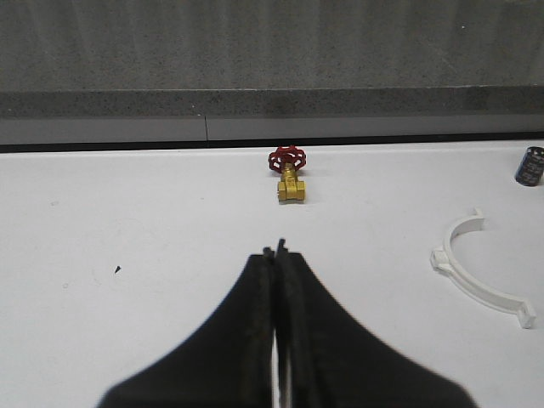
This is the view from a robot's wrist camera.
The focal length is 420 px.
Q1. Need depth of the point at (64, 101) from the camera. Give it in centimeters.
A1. 56.6 cm

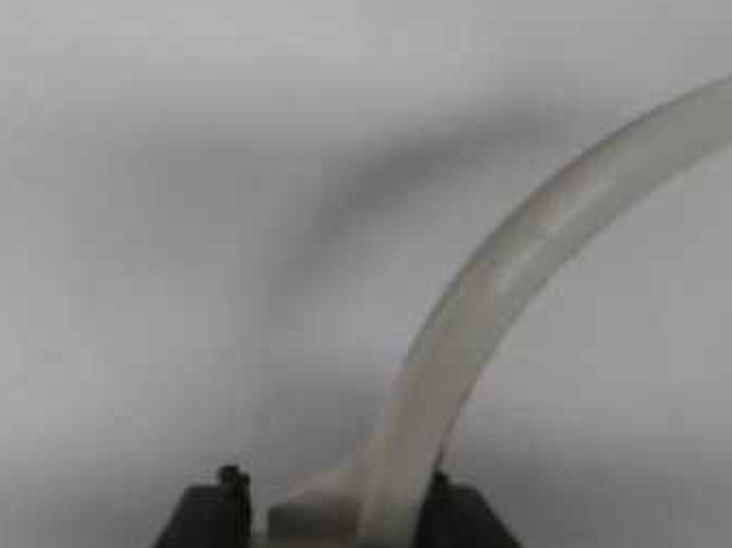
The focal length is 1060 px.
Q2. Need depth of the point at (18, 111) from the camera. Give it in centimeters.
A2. 20.0 cm

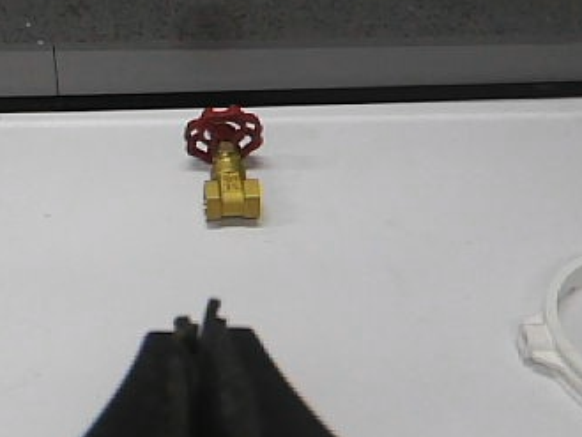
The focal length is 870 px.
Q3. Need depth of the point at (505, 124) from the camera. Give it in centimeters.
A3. 63.8 cm

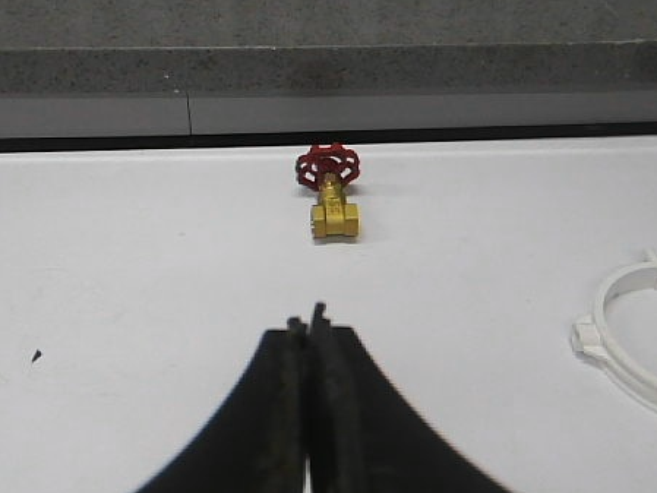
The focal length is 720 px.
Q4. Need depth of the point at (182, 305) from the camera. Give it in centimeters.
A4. 48.4 cm

